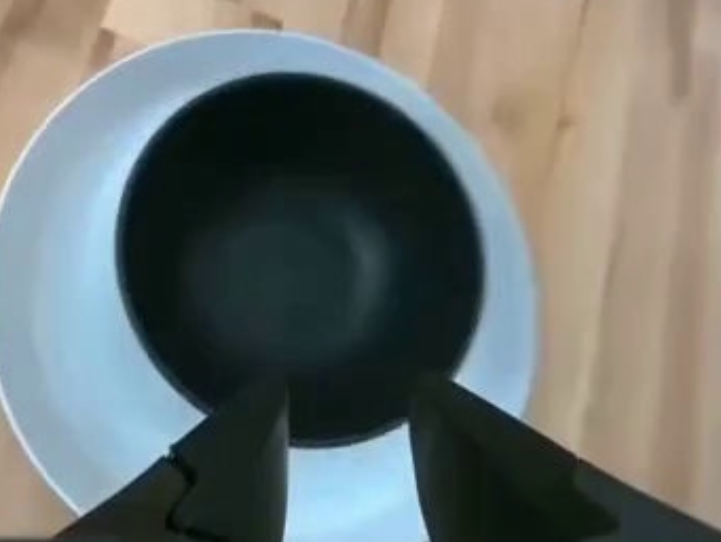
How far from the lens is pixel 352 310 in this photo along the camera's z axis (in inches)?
12.56

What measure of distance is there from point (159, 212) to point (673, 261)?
0.315m

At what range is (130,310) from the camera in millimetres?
233

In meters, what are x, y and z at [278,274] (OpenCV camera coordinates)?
(-0.039, 0.002, 0.315)

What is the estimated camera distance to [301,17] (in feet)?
1.235

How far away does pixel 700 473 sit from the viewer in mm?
402

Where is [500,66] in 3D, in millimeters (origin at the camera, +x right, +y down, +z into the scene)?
(82, -121, 420)

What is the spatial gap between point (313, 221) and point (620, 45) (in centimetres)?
26.2

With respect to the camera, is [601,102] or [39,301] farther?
[601,102]

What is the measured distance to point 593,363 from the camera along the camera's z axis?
393 mm

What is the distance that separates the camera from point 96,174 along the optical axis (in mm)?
307

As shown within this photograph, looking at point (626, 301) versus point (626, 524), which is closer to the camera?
point (626, 524)

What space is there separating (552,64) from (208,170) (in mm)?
249

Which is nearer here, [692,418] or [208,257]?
[208,257]

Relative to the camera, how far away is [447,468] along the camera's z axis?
8.8cm

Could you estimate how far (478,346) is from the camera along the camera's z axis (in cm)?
35.9

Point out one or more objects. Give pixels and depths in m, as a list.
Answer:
- bowl [305,295]: 0.317 m

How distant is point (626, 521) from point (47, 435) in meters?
0.255
